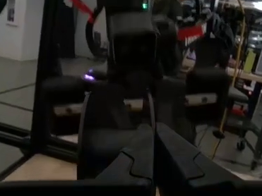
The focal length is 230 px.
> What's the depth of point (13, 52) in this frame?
Depth: 477.4 centimetres.
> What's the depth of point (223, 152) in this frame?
Depth: 273.3 centimetres.
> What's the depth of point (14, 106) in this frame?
Depth: 284.6 centimetres.
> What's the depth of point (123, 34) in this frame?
Depth: 21.4 centimetres.
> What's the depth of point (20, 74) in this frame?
Depth: 416.4 centimetres.
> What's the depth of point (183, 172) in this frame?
Depth: 6.3 centimetres.
